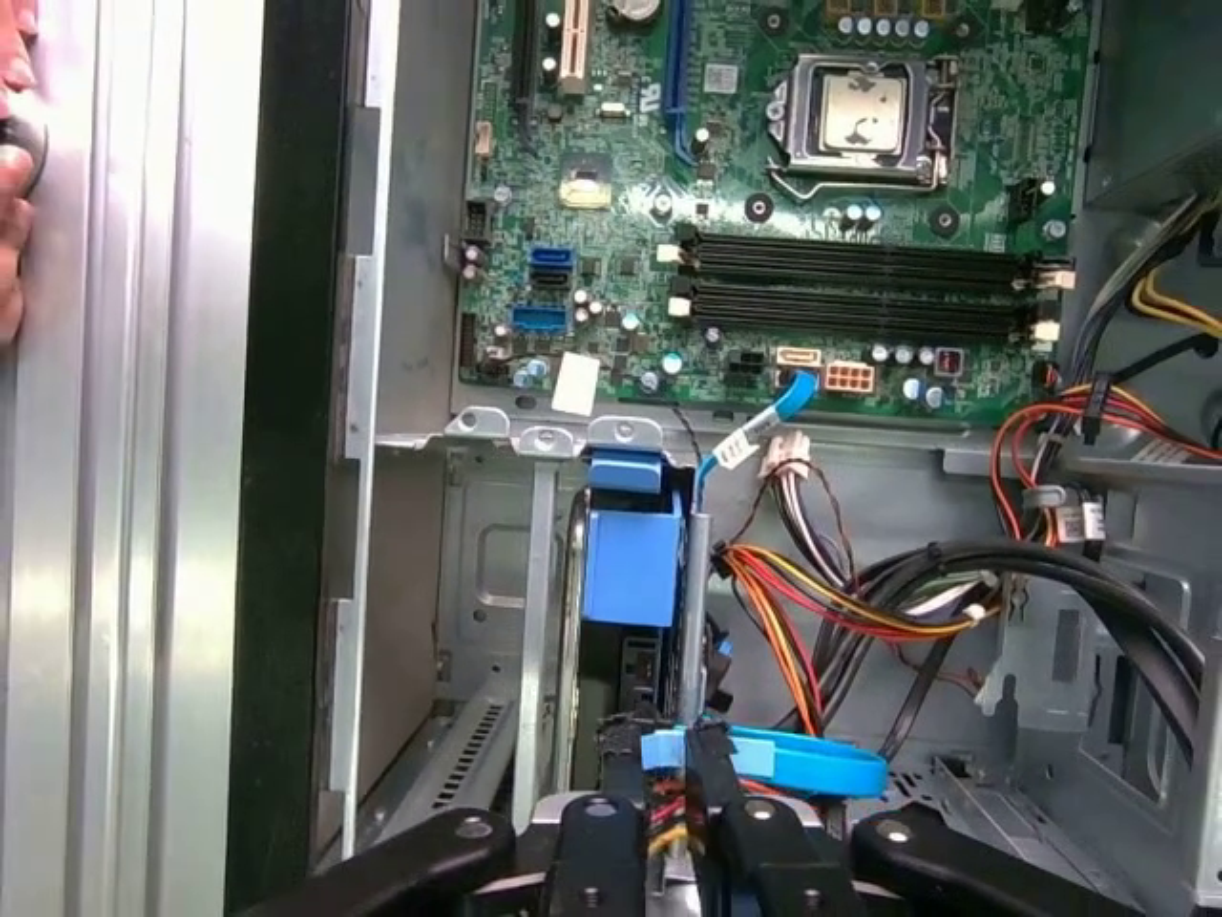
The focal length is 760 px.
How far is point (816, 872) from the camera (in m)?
0.095
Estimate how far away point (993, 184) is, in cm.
30.5
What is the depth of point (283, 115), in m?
0.160
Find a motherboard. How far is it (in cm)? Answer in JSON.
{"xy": [728, 195], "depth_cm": 31.0}
